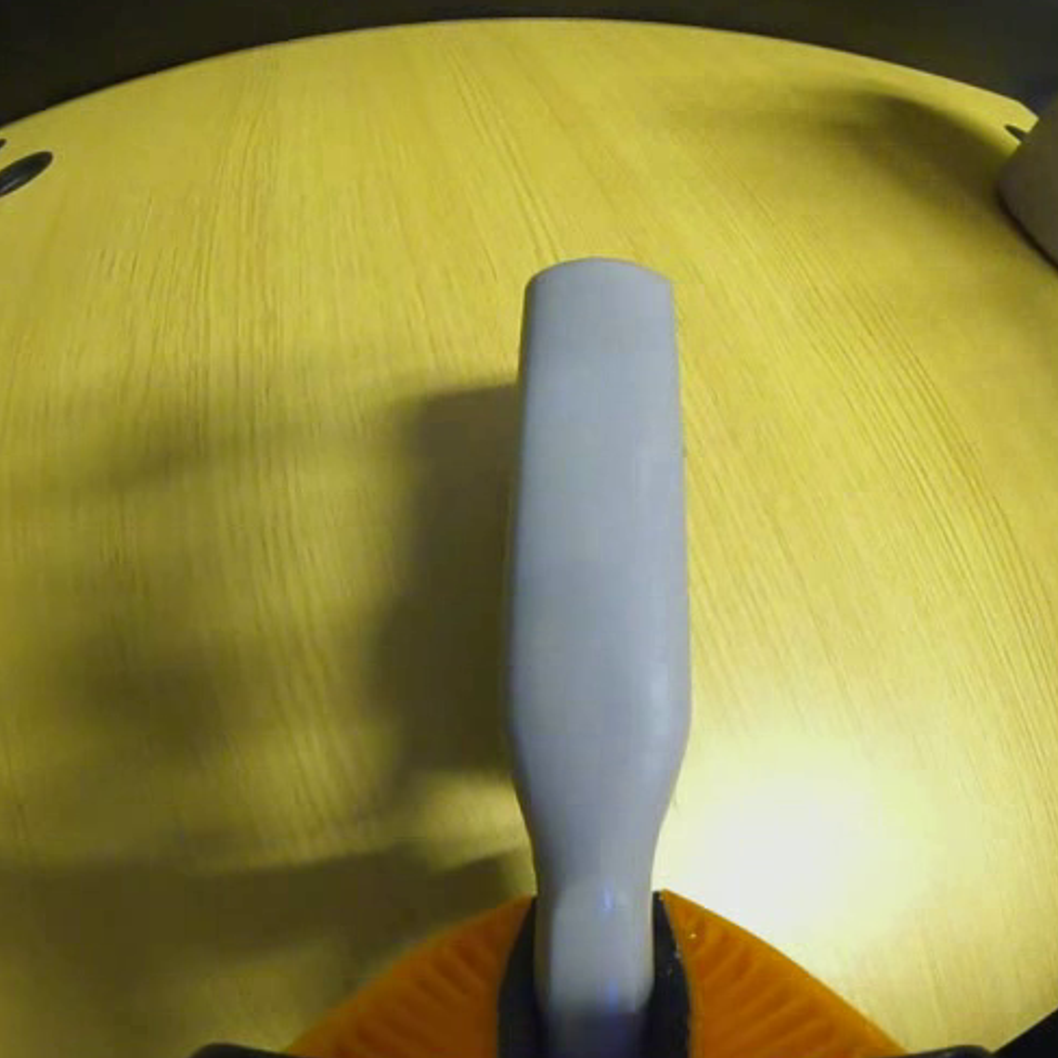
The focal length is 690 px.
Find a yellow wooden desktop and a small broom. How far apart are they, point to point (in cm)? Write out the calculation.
Yellow wooden desktop: at (126, 512), depth: about 16.3 cm
Small broom: at (597, 558), depth: about 10.7 cm
Gap across the image: about 13.6 cm
Depth gap = 16.3 - 10.7 = 5.6 cm
Straight-line distance = sqrt(gap across the image^2 + depth gap^2) = sqrt(13.6^2 + 5.6^2) = 14.7 cm
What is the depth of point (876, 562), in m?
0.201
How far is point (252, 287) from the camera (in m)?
0.191
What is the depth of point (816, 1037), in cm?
7.8
